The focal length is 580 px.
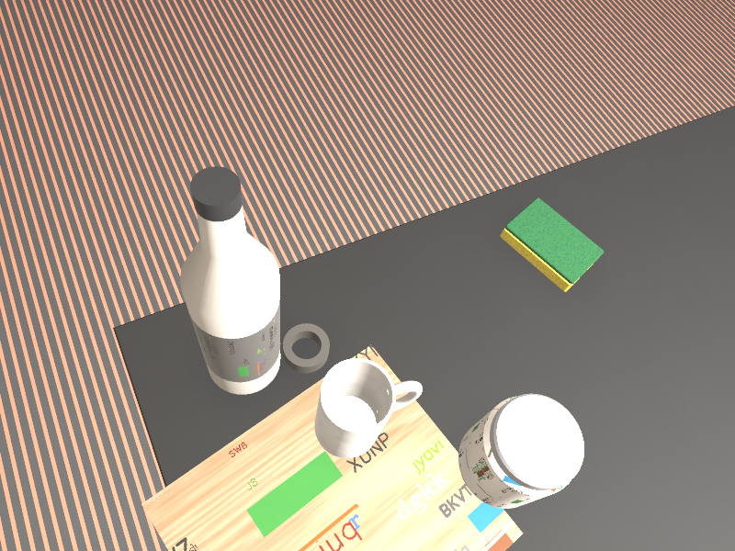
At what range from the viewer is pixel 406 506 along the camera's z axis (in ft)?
1.840

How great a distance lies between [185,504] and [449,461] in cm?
26.0

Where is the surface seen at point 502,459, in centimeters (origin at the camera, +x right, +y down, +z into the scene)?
(11.3, 15.5, 48.5)

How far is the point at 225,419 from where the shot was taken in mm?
580

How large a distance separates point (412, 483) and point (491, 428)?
11.9cm

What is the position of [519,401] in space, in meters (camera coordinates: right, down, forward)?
(0.135, 0.112, 0.511)

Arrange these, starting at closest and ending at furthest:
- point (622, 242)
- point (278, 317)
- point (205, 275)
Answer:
point (205, 275)
point (278, 317)
point (622, 242)

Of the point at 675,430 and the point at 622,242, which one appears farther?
the point at 622,242

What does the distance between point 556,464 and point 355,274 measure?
1.002ft

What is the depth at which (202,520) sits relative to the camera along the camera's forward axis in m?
0.532

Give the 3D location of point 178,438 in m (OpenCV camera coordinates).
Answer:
(-0.185, 0.160, 0.565)

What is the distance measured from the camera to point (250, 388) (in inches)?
22.90

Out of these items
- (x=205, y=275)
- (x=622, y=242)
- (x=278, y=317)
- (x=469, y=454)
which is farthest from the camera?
(x=622, y=242)

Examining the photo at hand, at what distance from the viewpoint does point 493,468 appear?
1.636ft

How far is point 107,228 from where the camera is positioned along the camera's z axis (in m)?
1.391

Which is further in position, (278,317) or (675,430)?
(675,430)

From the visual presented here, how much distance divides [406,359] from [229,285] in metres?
0.279

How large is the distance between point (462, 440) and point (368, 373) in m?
0.136

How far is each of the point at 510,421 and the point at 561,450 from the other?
49 mm

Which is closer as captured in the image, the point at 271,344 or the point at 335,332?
the point at 271,344

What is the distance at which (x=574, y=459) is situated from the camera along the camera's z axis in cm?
49.2

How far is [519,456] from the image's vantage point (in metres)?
0.487

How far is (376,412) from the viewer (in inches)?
23.05
